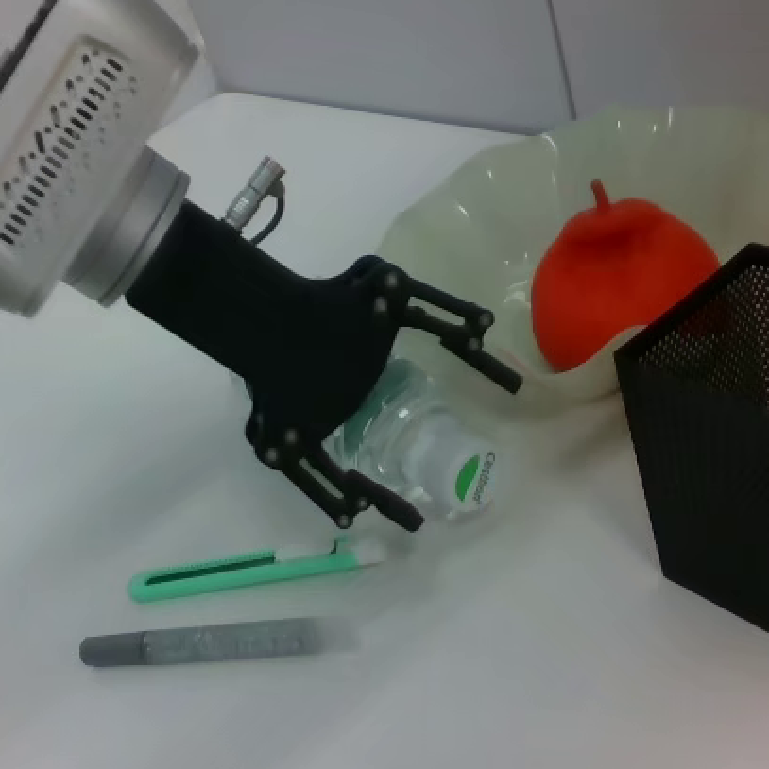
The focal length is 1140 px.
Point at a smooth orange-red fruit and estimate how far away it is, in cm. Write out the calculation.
Location: (620, 280)
Endpoints: (537, 344), (668, 213)
Apparent span = √((668 − 537)² + (344 − 213)²) = 185 px
Real span ≈ 8.2 cm
Depth = focal length × real span ÷ apparent span = 1140 × 8.2 ÷ 185 = 50.5 cm
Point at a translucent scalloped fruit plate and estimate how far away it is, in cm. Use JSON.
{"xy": [766, 157], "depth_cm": 57.7}
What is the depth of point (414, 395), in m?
0.51
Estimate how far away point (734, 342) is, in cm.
41.4
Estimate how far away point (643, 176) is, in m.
0.63
